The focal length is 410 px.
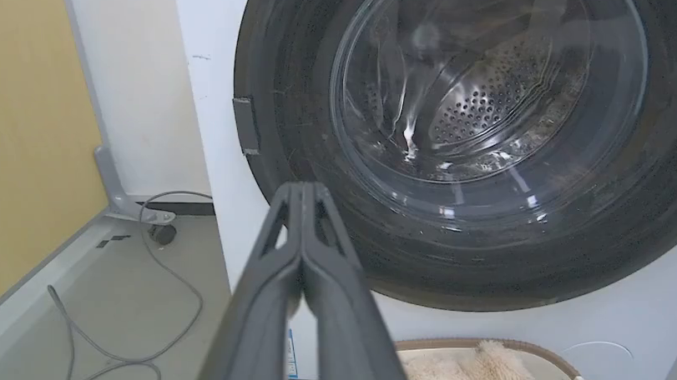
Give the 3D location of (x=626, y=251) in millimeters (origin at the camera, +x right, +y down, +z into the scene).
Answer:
(300, 64, 443)

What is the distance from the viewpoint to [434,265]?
18.93 inches

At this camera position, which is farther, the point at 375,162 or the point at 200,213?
the point at 200,213

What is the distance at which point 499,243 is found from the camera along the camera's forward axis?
470 mm

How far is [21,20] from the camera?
2.541ft

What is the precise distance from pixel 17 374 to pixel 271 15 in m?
0.82

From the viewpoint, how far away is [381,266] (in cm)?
48.5

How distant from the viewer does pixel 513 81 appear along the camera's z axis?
44.7cm

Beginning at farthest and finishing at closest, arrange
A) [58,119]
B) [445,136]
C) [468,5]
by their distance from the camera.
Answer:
1. [58,119]
2. [445,136]
3. [468,5]

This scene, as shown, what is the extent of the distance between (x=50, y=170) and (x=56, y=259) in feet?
0.77

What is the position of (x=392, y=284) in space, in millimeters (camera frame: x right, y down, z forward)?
(63, 111, 493)

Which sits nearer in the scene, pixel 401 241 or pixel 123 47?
pixel 401 241

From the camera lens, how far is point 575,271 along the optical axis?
0.46 meters

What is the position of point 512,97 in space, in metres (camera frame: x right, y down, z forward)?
(0.190, -0.102, 0.456)

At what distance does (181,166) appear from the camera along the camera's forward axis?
44.32 inches

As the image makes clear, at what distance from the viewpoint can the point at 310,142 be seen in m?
0.45

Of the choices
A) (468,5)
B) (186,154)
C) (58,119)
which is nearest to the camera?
(468,5)

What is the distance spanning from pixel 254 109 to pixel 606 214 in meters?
0.38

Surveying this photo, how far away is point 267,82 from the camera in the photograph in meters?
0.40

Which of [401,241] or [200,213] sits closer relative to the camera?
[401,241]

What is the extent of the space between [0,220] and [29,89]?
28.1 centimetres

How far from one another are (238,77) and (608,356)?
0.60 metres

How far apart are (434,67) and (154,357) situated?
0.70 meters
